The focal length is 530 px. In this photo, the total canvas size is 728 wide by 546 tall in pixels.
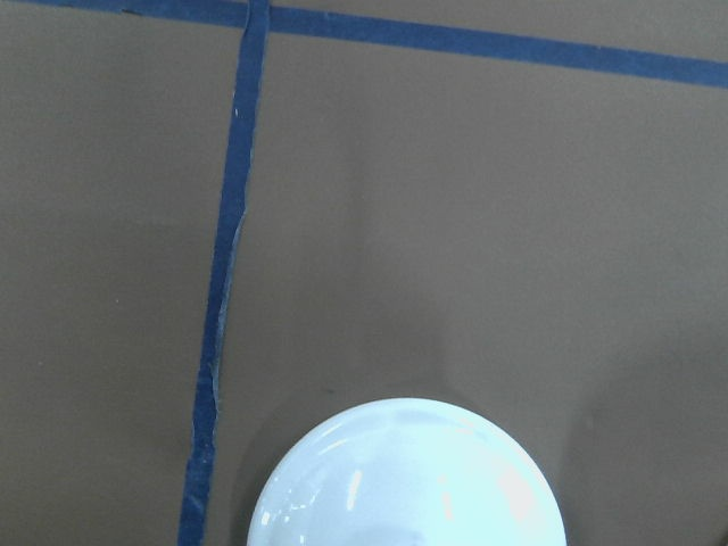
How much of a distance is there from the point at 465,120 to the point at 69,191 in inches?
5.74

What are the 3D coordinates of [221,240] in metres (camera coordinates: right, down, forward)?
(-0.052, -0.013, 0.191)

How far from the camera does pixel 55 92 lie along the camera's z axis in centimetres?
19.1

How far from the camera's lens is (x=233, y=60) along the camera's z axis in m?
0.193

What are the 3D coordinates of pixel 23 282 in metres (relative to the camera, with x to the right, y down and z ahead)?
(-0.122, 0.002, 0.189)

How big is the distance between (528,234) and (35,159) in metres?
0.181

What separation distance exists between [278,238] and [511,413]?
0.346ft

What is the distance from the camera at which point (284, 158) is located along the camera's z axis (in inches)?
7.57

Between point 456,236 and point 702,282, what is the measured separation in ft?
0.305

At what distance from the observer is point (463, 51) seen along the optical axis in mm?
195

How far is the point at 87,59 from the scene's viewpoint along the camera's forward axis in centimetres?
19.2

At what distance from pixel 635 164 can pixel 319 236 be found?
12.0cm

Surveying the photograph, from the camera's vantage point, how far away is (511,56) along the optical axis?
196 mm

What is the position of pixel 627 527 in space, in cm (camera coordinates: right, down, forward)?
(9.5, 9.1, 19.1)

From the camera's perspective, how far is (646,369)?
19.4 cm

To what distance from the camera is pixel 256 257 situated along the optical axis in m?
0.191

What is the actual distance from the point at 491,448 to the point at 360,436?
1.84 inches

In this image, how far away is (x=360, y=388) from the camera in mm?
190
